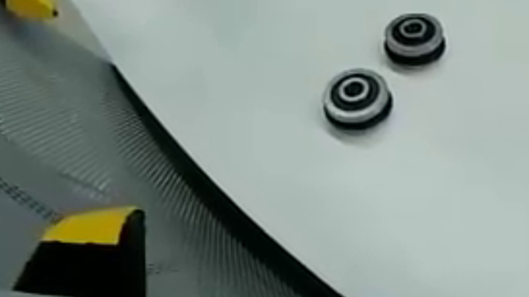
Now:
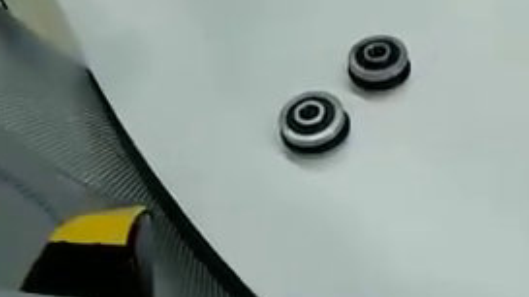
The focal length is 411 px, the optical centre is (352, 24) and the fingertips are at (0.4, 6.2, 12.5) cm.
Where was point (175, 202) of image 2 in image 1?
[216, 186]
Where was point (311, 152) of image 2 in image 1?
[355, 128]
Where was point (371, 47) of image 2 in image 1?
[407, 24]
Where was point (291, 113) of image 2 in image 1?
[336, 90]
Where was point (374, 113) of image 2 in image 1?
[413, 89]
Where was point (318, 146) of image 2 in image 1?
[362, 122]
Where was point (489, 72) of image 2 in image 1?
[517, 48]
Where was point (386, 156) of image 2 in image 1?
[424, 135]
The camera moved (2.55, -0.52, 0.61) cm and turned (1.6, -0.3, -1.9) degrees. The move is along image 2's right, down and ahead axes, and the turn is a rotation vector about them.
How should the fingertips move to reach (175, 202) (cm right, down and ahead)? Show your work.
In image 1: (216, 186)
Lens distortion: too large to triangulate
Estimated depth ≈ 23.7 cm
Right of the camera ≈ -11.8 cm
Down from the camera ≈ 11.9 cm
Offset = (right, down, depth) - fingertips = (-11.8, 11.9, 23.7) - (0.4, 6.2, 12.5) = (-12.2, 5.7, 11.2) cm
Between the fingers? no
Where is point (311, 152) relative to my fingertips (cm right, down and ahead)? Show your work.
In image 1: (355, 128)
Lens distortion: small
Corrected for the turn = (355, 128) rotated by (-1.6, 0.3, 1.9) degrees = (354, 140)
Parallax in x = 354 - 311 = 43 px
Pixels from centre = 354 - 352 = 2 px
Depth = (focal length * move right - pixels from centre * move ahead) / parallax = (411 * 2.55 - 2 * 0.61) / 43 = (1048.05 - 1.22) / 43 = 1046.83 / 43 = 24.3 cm
Right of the camera ≈ -2.6 cm
Down from the camera ≈ 7.9 cm
Offset = (right, down, depth) - fingertips = (-2.6, 7.9, 24.3) - (0.4, 6.2, 12.5) = (-3.0, 1.7, 11.8) cm
Between the fingers? no
